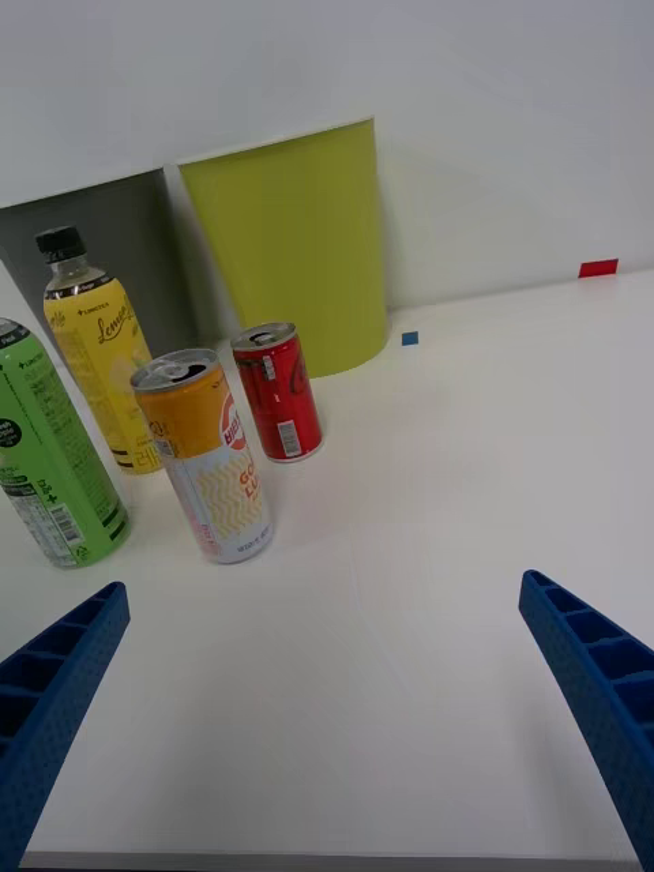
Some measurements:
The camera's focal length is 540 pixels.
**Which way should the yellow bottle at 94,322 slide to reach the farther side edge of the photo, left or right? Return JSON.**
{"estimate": "right"}

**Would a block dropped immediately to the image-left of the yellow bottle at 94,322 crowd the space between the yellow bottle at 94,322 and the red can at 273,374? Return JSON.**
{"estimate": "no"}

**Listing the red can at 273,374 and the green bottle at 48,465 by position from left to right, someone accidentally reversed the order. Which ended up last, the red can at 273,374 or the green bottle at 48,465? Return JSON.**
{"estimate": "the green bottle"}

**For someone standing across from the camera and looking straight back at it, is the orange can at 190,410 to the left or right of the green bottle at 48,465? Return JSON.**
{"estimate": "left"}

